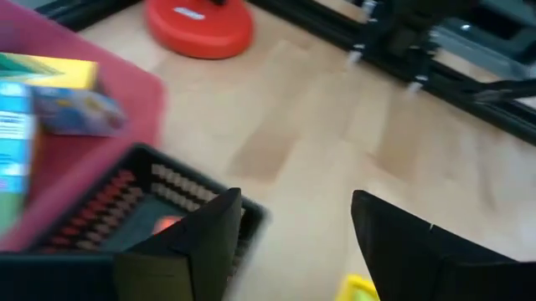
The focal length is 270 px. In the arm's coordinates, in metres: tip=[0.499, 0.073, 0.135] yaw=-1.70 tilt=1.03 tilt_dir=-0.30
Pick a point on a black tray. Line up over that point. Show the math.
Black tray: at (126, 208)
Spot straight below the gripper: (237, 280)
Gap right in the picture ≈ -0.096 m
Gap up in the picture ≈ 0.045 m
Picture right, in the arm's axes = (cos(yaw), sin(yaw)) = (cos(-1.70), sin(-1.70)) = (-0.129, -0.992)
Picture up, in the arm's axes = (-sin(yaw), cos(yaw)) = (0.992, -0.129)
Move = gap right * picture right + gap up * picture up = -0.096 * (-0.129, -0.992) + 0.045 * (0.992, -0.129) = (0.057, 0.089) m
Target = tip + move = (0.499, 0.073) + (0.057, 0.089) = (0.556, 0.162) m
Distance to move = sqrt(0.057^2 + 0.089^2) = 0.106 m
Already lined up (within 0.02 m)? 0.106 >= 0.02, so no
